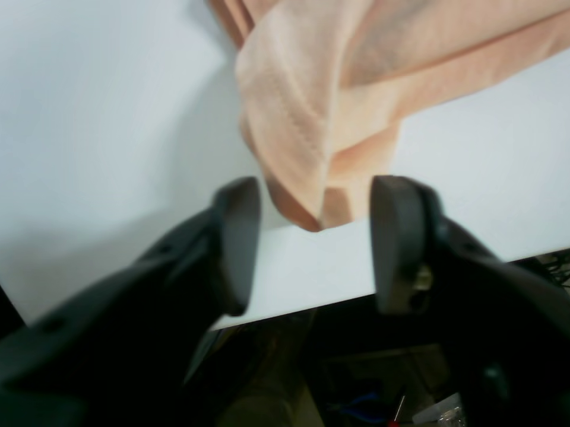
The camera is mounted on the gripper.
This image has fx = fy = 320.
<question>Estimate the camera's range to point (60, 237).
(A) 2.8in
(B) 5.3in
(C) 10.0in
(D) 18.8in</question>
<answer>C</answer>
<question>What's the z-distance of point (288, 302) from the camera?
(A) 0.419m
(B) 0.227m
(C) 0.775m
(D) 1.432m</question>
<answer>B</answer>
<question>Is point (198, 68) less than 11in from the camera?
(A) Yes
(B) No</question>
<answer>A</answer>
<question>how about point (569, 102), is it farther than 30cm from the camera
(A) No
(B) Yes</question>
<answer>A</answer>
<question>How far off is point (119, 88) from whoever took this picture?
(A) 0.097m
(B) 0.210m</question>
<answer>B</answer>
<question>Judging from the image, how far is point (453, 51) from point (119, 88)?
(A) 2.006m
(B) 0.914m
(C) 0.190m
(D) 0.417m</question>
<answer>C</answer>
